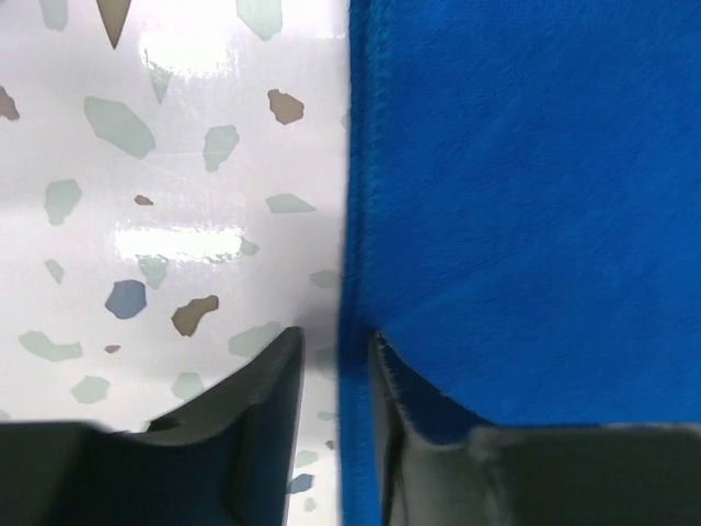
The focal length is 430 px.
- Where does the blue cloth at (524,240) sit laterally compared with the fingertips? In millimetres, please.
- Right 65 mm.
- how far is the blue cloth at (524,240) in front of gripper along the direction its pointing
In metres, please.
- 0.022 m.
